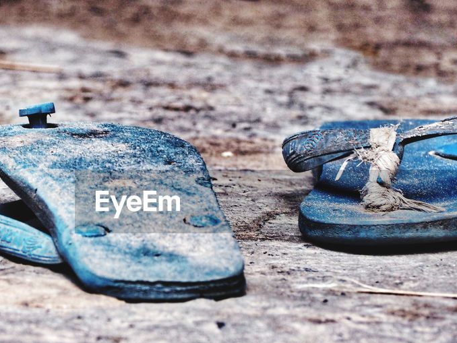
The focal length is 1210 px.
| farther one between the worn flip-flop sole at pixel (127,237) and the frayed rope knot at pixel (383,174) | frayed rope knot |
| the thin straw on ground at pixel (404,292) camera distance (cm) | 52.6 |
